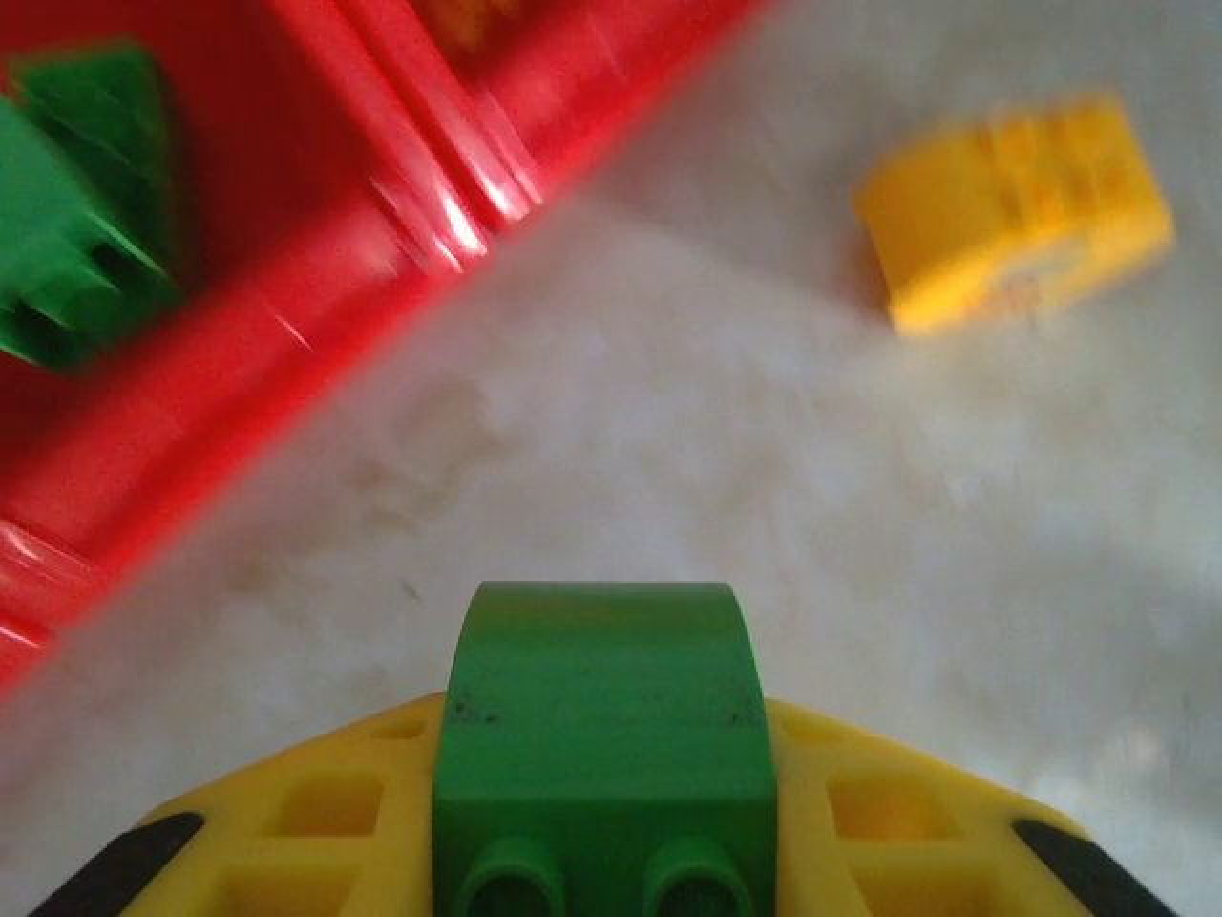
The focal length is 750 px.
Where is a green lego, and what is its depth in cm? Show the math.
Location: (604, 784)
Edges: (440, 750), (770, 750)
Size in the image = 770 - 440 = 330 px
Actual size ≈ 2.9 cm
Distance = focal length × actual size / size in the image = 750 × 2.9 / 330 = 6.6 cm
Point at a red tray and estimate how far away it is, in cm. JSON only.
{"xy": [363, 161], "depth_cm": 15.1}
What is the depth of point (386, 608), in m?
0.18
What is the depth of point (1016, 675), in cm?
17.1
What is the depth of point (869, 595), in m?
0.17
